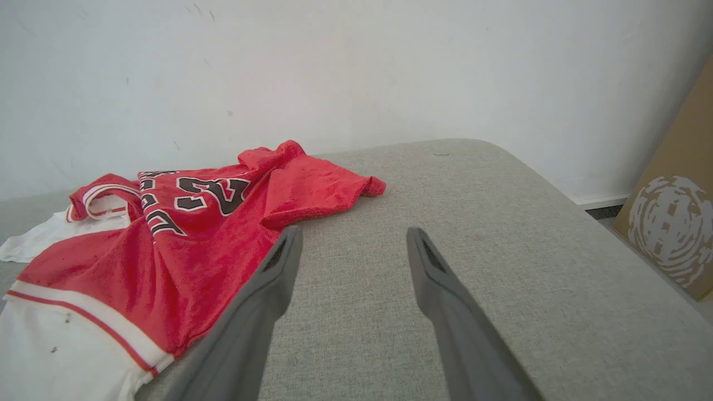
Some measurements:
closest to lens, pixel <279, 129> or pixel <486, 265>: Pixel <486, 265>.
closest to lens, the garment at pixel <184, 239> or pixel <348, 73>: The garment at pixel <184, 239>.
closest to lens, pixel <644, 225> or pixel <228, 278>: Pixel <228, 278>.
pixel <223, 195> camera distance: 11.0 inches.
